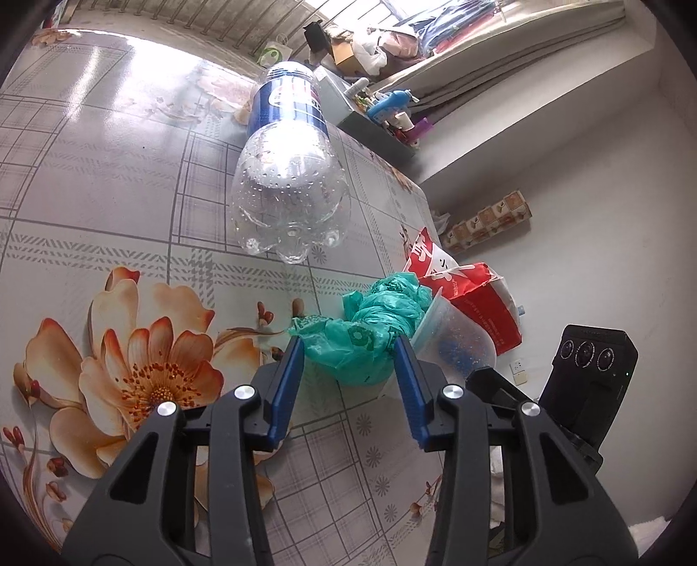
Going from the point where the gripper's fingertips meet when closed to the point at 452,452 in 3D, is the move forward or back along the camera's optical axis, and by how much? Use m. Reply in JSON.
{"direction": "back", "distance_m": 0.077}

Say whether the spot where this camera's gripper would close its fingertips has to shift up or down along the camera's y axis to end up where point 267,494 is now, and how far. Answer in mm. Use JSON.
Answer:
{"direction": "down", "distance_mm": 69}

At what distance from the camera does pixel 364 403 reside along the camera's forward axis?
16.7cm

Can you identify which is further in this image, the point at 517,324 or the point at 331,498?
the point at 517,324

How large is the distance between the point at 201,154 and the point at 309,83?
0.110 metres

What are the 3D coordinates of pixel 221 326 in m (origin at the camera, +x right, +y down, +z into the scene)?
(-0.064, 0.024, 0.121)

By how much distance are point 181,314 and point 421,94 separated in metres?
1.571

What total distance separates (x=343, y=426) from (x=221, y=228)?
14.0cm

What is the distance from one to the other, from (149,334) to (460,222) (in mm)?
1799

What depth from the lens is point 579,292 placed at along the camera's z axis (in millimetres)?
1249

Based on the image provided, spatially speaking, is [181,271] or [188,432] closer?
[188,432]

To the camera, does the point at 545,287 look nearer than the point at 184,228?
No

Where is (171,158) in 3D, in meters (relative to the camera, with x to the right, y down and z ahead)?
(-0.115, -0.077, 0.132)

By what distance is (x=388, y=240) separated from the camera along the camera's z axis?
1.007 feet

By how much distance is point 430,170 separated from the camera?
1.319 meters

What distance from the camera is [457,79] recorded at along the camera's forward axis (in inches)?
42.68

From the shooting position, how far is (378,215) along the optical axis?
0.318 m

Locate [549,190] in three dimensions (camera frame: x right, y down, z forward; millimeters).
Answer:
(1345, -582, 1368)

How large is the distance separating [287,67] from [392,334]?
9.42 inches

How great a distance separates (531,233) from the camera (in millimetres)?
1474

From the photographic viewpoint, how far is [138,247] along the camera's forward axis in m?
0.100

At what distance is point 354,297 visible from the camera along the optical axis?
0.581 ft

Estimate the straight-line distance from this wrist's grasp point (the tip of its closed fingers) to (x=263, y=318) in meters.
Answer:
0.051

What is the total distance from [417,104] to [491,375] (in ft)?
5.078

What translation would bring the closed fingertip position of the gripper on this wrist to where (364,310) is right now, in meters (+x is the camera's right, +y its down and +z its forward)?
(0.009, -0.014, 0.031)

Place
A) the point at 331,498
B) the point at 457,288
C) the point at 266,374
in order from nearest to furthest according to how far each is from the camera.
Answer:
the point at 266,374 → the point at 331,498 → the point at 457,288

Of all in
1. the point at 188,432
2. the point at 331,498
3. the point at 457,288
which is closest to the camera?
the point at 188,432
